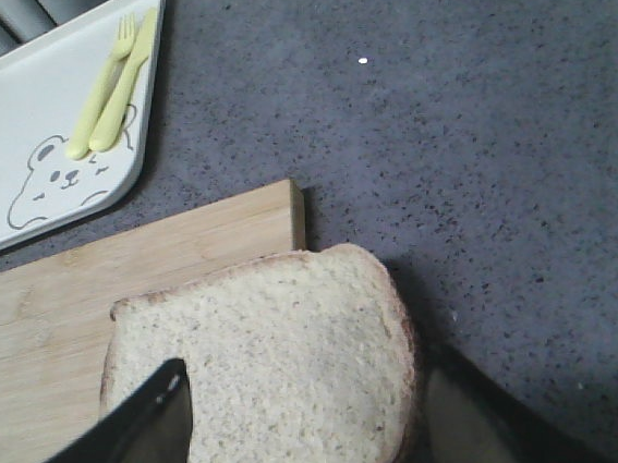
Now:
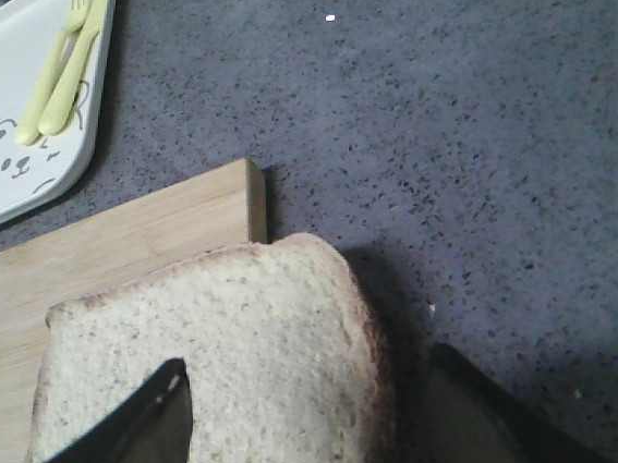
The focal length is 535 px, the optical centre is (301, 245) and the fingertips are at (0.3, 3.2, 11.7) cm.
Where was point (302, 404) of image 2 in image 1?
[348, 385]
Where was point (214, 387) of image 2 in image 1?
[269, 370]
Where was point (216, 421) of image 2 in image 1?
[272, 398]
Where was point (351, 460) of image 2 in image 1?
[392, 430]
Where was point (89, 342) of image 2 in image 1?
[153, 332]
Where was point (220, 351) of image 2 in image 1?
[274, 341]
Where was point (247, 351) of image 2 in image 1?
[299, 341]
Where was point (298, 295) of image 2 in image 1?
[343, 296]
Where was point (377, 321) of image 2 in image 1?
[412, 319]
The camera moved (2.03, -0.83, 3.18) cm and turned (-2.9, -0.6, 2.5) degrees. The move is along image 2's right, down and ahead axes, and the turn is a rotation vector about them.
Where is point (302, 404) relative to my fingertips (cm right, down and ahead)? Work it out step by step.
In image 1: (348, 385)
Lens distortion: small
With the camera's turn undone = (348, 385) rotated by (2.9, 0.6, -2.5) degrees = (358, 354)
Shift in x = 358 - 302 = 56 px
Pixels from centre = 358 - 301 = 57 px
Depth = (focal length × move right - pixels from centre × move ahead) / shift = (535 × 2.03 - 57 × 3.18) / 56 = (1086.05 - 181.26) / 56 = 904.79 / 56 = 16.2 cm
Right of the camera = (x - centre x) × depth / focal length = (302 - 301) × 16.2 / 535 = 0.0 cm
Down from the camera = (y - centre y) × depth / focal length = (404 - 245) × 16.2 / 535 = 4.8 cm
From the fingertips = (right, down, depth) - fingertips = (0.0, 4.8, 16.2) - (0.3, 3.2, 11.7) = (-0.3, 1.6, 4.5) cm
Between the fingers? no
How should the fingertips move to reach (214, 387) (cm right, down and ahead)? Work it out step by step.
In image 1: (269, 370)
Lens distortion: small
With the camera's turn undone = (269, 370) rotated by (2.9, 0.6, -2.5) degrees = (280, 343)
Shift in x = 280 - 214 = 66 px
Pixels from centre = 280 - 301 = -21 px
Depth = (focal length × move right - pixels from centre × move ahead) / shift = (535 × 2.03 - (-21) × 3.18) / 66 = (1086.05 - (-66.78)) / 66 = 1152.83 / 66 = 17.5 cm
Right of the camera = (x - centre x) × depth / focal length = (214 - 301) × 17.5 / 535 = -2.8 cm
Down from the camera = (y - centre y) × depth / focal length = (387 - 245) × 17.5 / 535 = 4.6 cm
From the fingertips = (right, down, depth) - fingertips = (-2.8, 4.6, 17.5) - (0.3, 3.2, 11.7) = (-3.1, 1.4, 5.8) cm
Between the fingers? no
